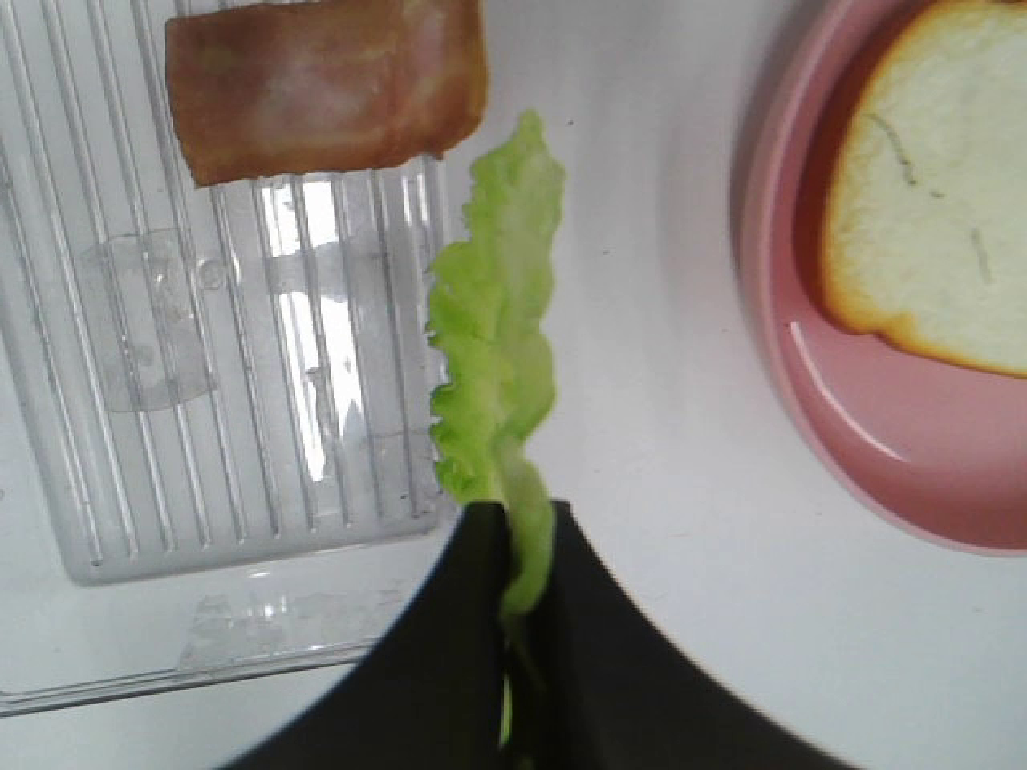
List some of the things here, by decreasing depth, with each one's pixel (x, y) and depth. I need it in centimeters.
- pink plate: [936, 449]; 26.7 cm
- clear plastic tray: [222, 411]; 24.1 cm
- bread slice: [923, 246]; 22.6 cm
- bacon slice: [257, 90]; 20.7 cm

